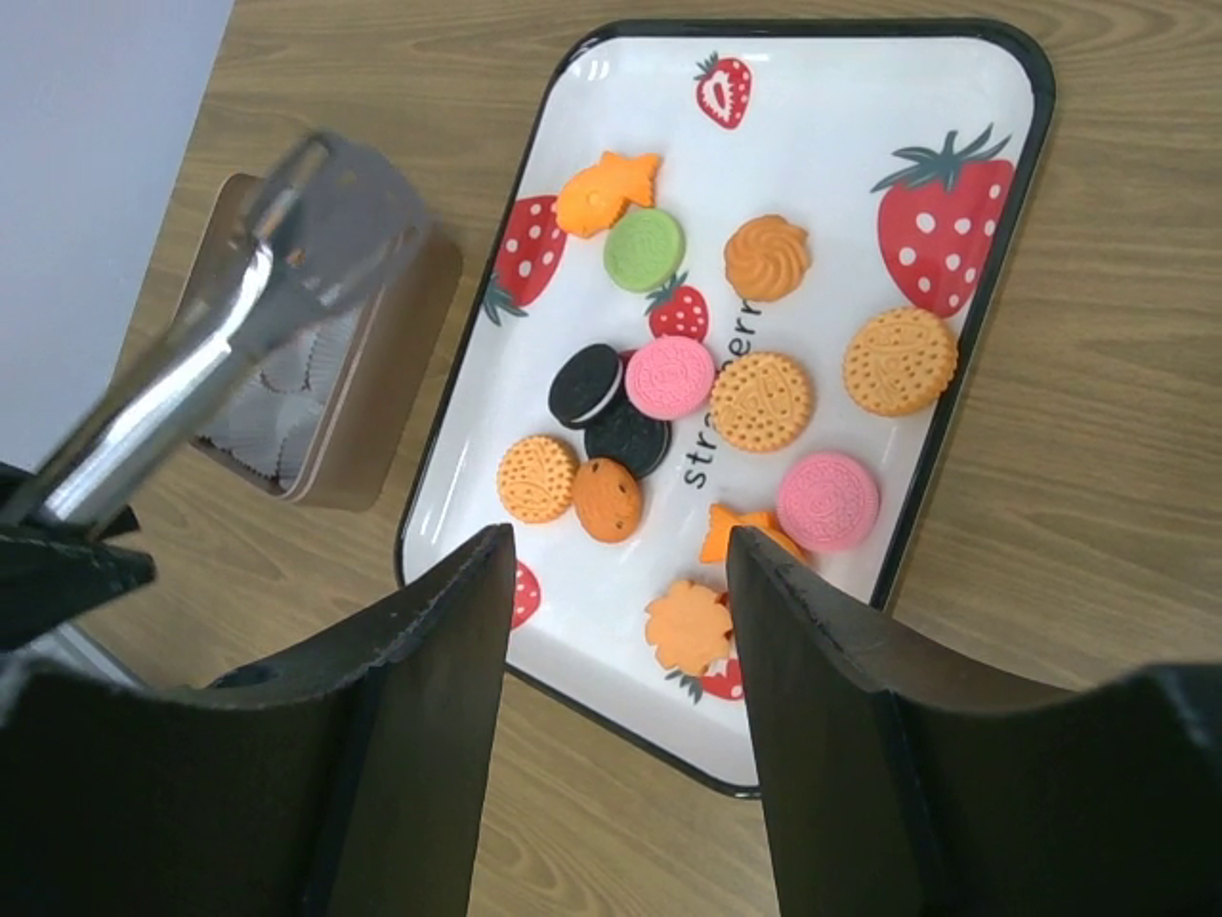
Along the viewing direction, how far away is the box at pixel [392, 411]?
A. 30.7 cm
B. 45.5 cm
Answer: B.
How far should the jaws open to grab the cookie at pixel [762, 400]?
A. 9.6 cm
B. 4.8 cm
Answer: B.
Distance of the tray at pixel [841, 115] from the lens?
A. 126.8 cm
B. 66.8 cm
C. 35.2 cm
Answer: C.
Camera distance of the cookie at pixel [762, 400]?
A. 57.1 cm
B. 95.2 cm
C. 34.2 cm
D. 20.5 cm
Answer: C.
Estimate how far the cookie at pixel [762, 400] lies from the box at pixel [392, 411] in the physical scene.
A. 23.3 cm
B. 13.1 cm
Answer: A.
